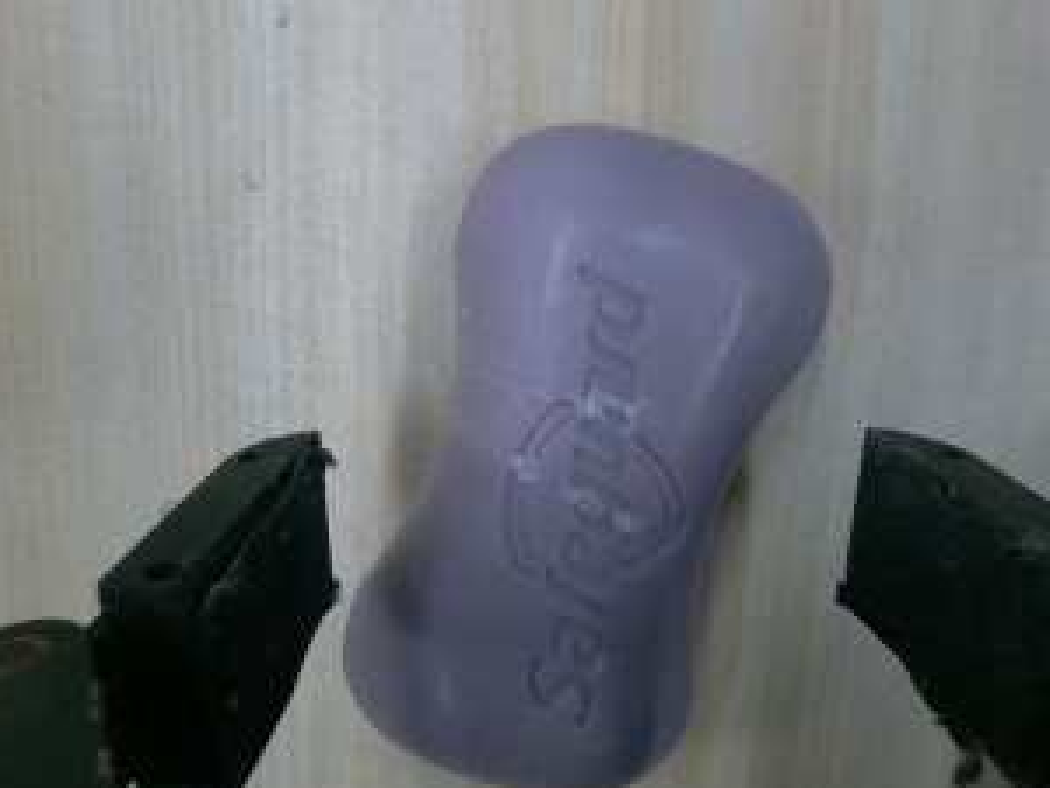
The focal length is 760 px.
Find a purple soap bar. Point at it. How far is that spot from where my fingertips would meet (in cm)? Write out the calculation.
Where the fingertips would meet: pixel (597, 471), depth ≈ 11.4 cm
Purple soap bar: pixel (642, 271), depth ≈ 8.5 cm
Forward = object depth − fingertip depth = 8.5 − 11.4 = -2.9 cm
Right of the fingertips ≈ 0.3 cm
Down from the fingertips ≈ -2.4 cm
Total distance = √(forward² + right² + down²) = √((-2.9)² + 0.3² + (-2.4)²) = 3.8 cm
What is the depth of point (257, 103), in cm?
11.8
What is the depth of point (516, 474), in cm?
9.1
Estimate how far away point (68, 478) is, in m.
0.127
